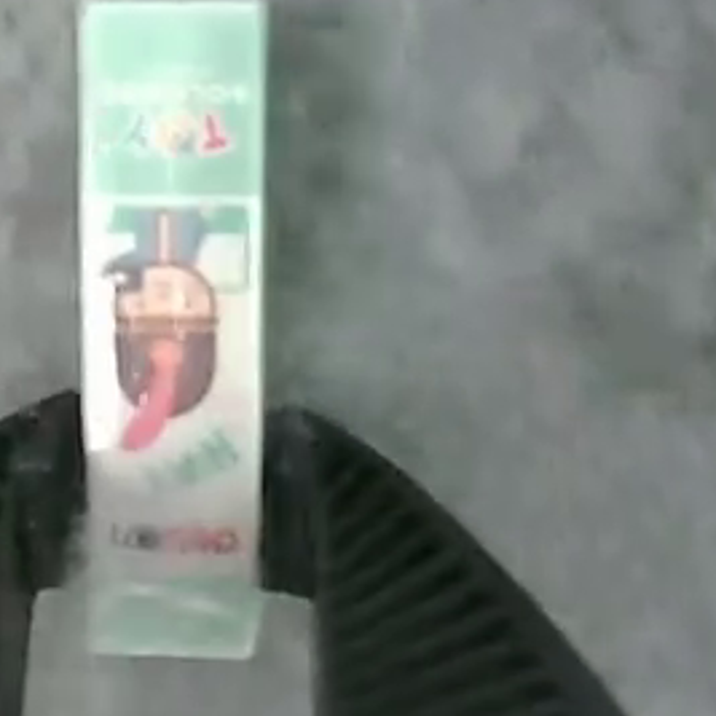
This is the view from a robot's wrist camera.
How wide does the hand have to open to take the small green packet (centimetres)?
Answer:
About 1.7 cm.
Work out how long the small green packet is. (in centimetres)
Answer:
About 6.5 cm.
